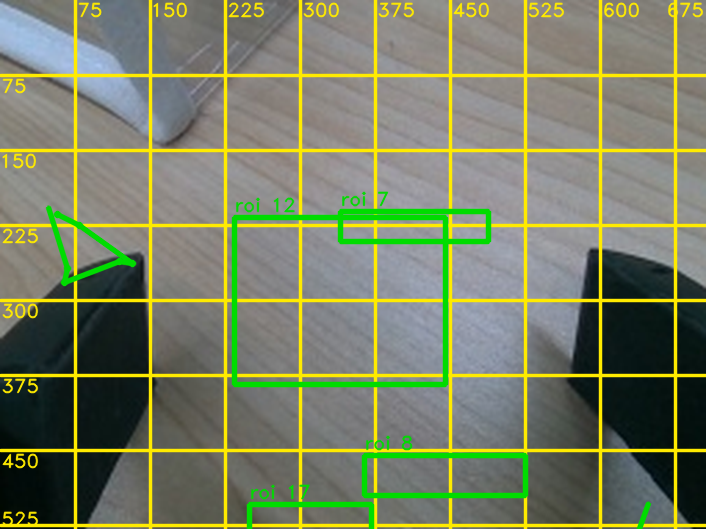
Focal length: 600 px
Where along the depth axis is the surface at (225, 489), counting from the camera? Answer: 9.4 cm
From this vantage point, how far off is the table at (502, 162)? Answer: 12.7 cm
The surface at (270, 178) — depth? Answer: 12.1 cm
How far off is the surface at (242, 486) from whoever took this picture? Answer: 9.4 cm
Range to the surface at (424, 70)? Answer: 13.7 cm
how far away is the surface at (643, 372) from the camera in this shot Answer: 7.8 cm
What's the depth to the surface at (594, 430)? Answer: 10.2 cm
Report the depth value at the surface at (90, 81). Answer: 12.3 cm
